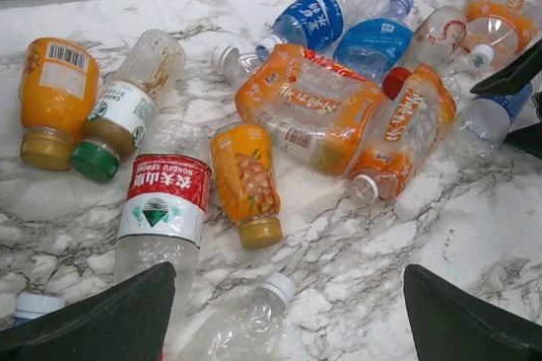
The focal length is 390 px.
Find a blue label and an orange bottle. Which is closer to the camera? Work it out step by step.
Blue label: pixel (316, 10), depth ≈ 45.7 cm
Orange bottle: pixel (60, 74), depth ≈ 35.3 cm
Depths: 35.3 < 45.7
Closer to the camera: orange bottle
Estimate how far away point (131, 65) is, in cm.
38.4
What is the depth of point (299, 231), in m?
0.405
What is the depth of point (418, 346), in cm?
13.0
